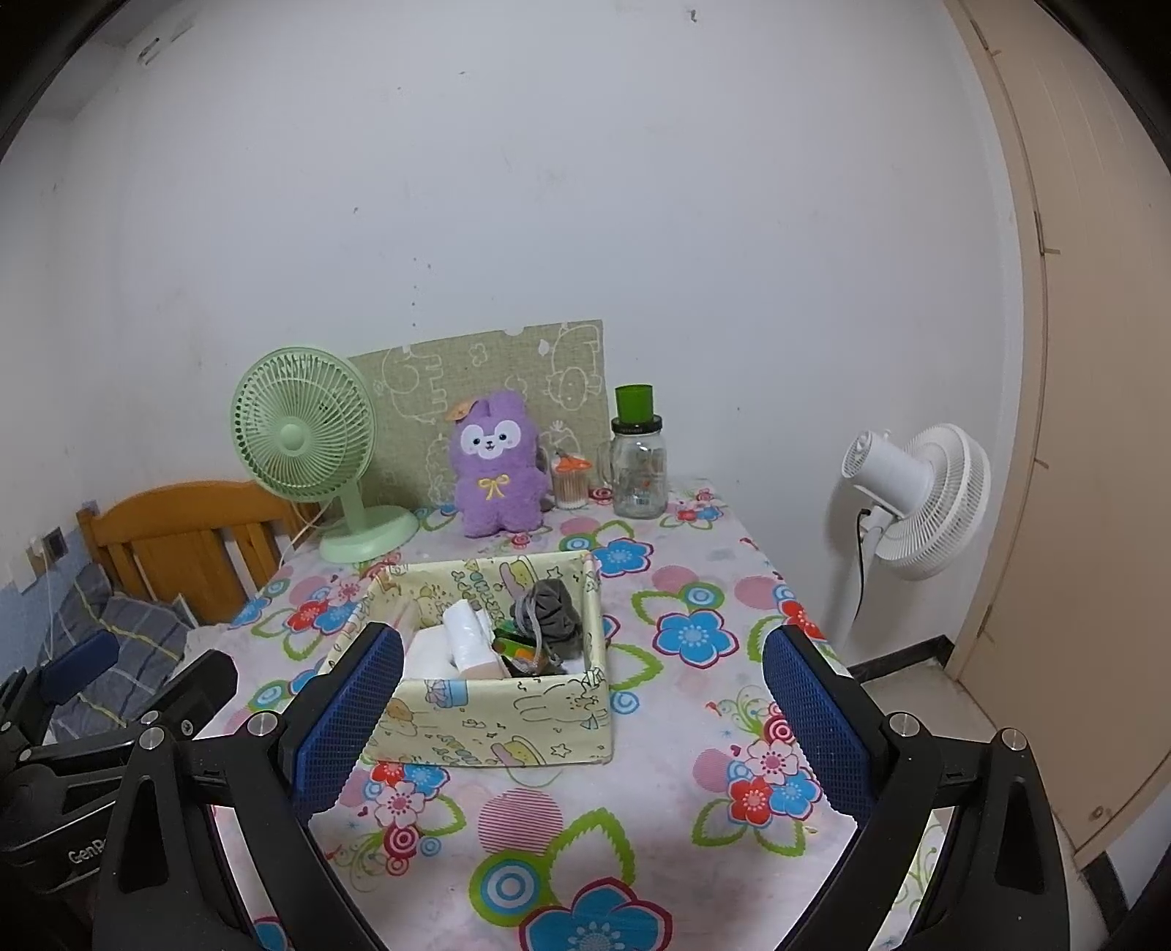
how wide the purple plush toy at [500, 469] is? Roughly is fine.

13 cm

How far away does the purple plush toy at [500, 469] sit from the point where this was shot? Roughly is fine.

63 cm

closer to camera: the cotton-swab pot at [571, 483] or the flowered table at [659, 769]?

the flowered table

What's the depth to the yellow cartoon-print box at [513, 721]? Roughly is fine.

26 cm

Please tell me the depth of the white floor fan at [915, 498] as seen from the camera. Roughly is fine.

60 cm

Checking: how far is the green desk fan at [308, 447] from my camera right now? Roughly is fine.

49 cm

